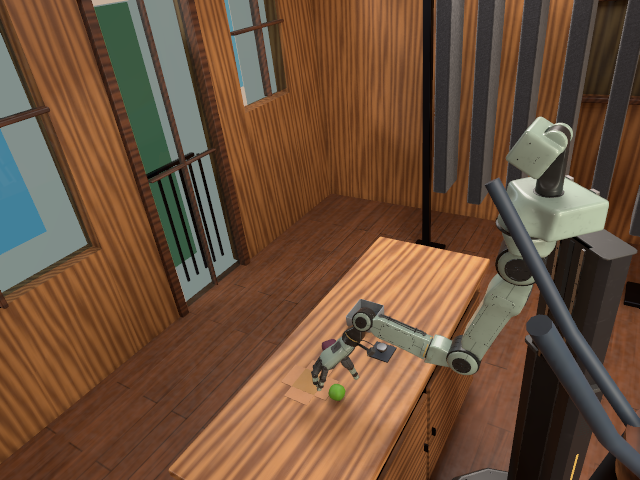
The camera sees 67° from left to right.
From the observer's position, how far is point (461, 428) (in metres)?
2.622

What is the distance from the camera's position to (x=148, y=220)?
329.5cm

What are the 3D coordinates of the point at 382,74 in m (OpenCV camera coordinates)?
(0.567, -1.502, 4.361)

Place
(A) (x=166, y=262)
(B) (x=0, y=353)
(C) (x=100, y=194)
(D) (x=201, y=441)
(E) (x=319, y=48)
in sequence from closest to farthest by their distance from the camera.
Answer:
(D) (x=201, y=441) < (B) (x=0, y=353) < (C) (x=100, y=194) < (A) (x=166, y=262) < (E) (x=319, y=48)

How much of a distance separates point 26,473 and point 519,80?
3669mm

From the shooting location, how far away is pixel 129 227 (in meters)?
3.178

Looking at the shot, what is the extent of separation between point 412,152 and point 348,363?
329.0cm

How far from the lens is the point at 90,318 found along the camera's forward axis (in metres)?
3.059

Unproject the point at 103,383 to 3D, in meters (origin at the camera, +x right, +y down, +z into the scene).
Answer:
(-1.443, 0.956, 3.202)

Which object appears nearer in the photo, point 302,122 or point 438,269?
point 438,269

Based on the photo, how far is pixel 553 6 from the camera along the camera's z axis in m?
3.432

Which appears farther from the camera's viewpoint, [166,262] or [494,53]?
[166,262]

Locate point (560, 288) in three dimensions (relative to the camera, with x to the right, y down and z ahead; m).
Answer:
(0.681, 0.137, 1.360)

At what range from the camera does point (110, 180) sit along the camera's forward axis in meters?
2.991

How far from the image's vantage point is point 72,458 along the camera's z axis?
2.721 metres

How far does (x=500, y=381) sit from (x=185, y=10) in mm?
3119

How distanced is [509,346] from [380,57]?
8.839ft

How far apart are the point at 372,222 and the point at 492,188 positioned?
12.921 feet

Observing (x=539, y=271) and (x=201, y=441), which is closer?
(x=539, y=271)

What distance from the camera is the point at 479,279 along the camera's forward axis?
7.485ft

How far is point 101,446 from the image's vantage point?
2770 millimetres

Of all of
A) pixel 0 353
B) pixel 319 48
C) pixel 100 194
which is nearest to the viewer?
pixel 0 353

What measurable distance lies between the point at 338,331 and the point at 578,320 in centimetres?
99.4
